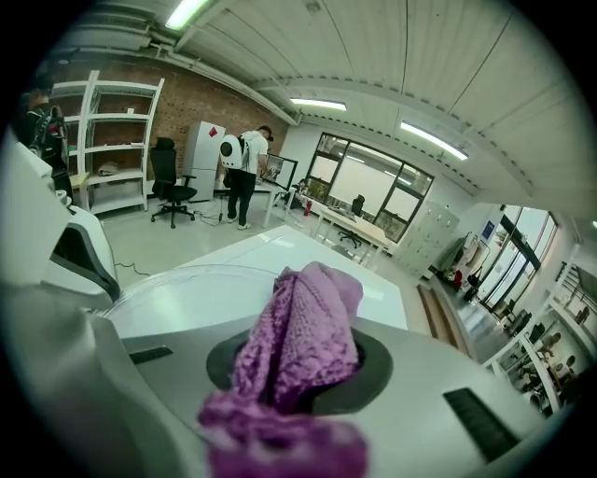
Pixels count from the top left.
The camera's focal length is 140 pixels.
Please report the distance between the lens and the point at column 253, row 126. That's 3040 millimetres.
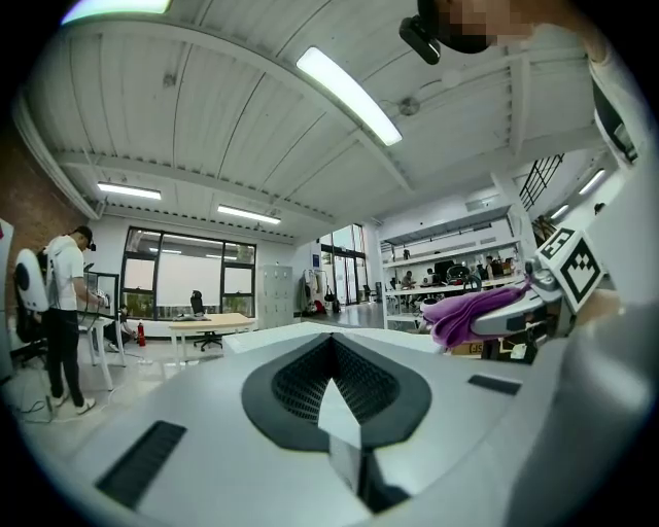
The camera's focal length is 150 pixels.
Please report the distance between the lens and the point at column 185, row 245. That's 3147 millimetres.
